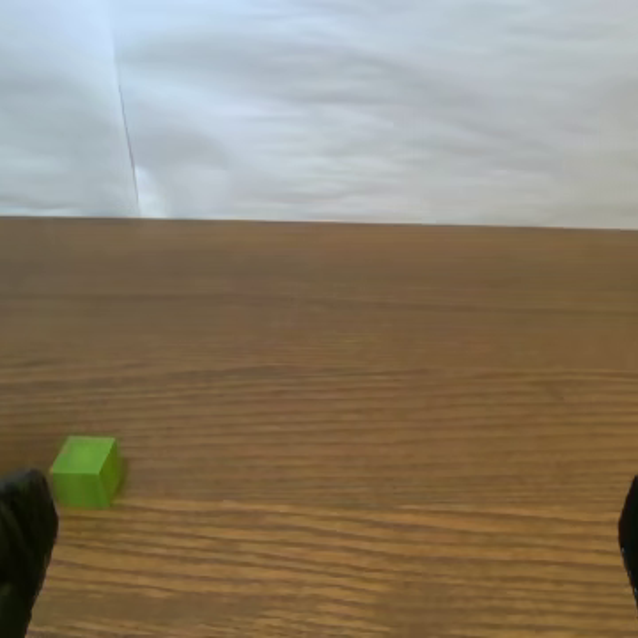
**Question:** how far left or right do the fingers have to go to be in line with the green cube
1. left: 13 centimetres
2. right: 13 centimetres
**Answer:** 1.

